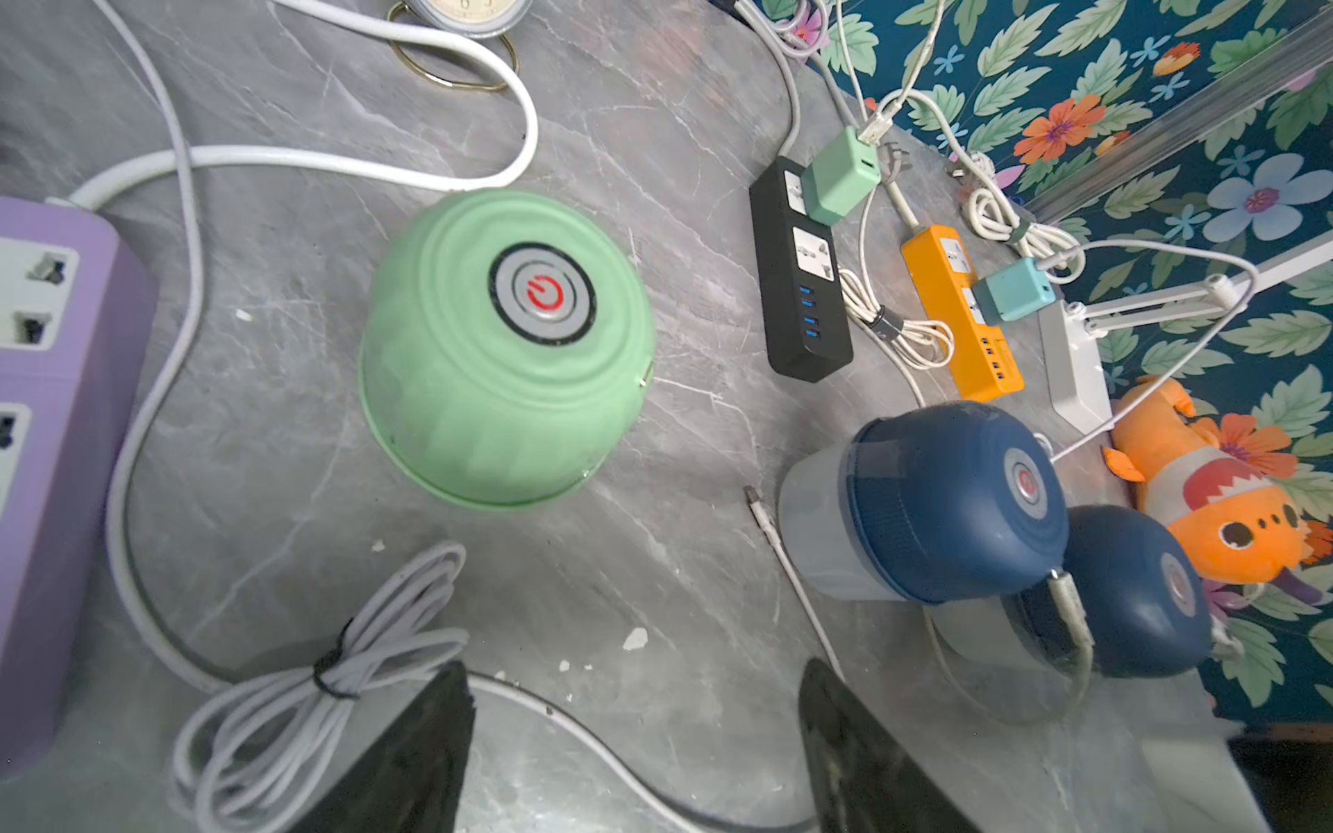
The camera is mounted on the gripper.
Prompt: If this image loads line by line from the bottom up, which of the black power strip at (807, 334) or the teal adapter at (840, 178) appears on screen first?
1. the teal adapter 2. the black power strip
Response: 2

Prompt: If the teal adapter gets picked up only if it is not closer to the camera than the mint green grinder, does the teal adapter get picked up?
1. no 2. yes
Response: 2

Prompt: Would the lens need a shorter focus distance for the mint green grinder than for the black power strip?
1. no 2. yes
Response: 2

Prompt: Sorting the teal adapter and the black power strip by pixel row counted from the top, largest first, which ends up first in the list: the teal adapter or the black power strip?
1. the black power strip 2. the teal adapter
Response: 1

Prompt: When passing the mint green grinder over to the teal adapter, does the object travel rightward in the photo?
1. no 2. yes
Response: 2

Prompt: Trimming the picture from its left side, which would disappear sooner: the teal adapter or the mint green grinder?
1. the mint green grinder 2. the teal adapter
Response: 1

